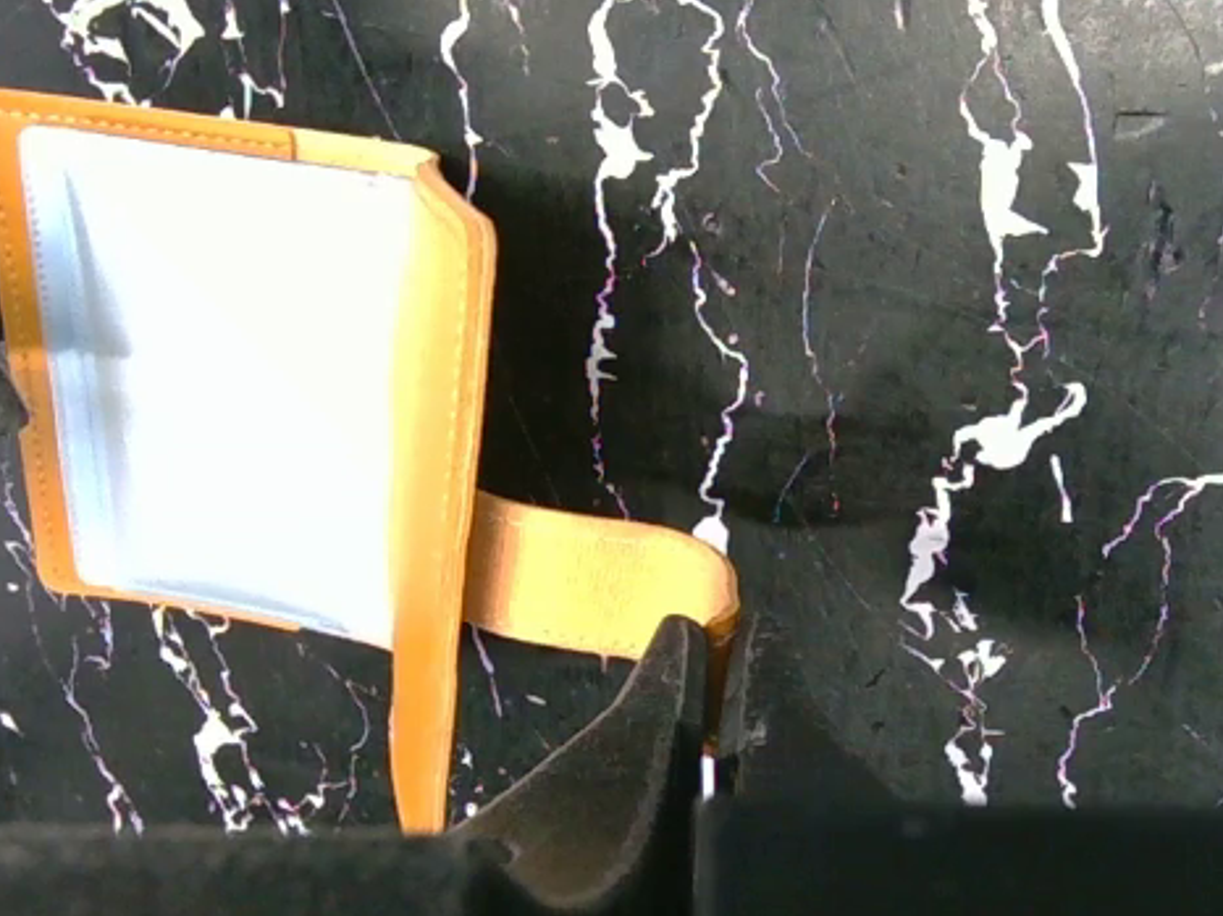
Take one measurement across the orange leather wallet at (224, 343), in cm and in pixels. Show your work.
Real span ≈ 12.6 cm
Endpoints: (49, 95), (456, 672)
Apparent span = √((456 − 49)² + (672 − 95)²) = 706 px
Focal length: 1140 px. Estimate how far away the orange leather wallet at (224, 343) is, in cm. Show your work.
Depth = focal length × real span ÷ apparent span = 1140 × 12.6 ÷ 706 = 20.3 cm
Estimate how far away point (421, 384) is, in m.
0.197
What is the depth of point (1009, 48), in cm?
16.7
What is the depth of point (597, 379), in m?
0.208
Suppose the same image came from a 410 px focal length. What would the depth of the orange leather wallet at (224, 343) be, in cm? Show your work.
Depth = focal length × real span ÷ apparent span = 410 × 12.6 ÷ 706 = 7.3 cm
